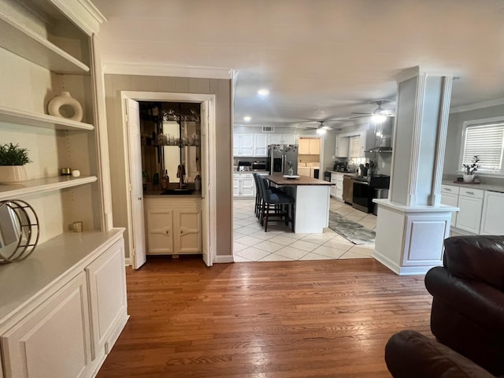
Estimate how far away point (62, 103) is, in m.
1.810
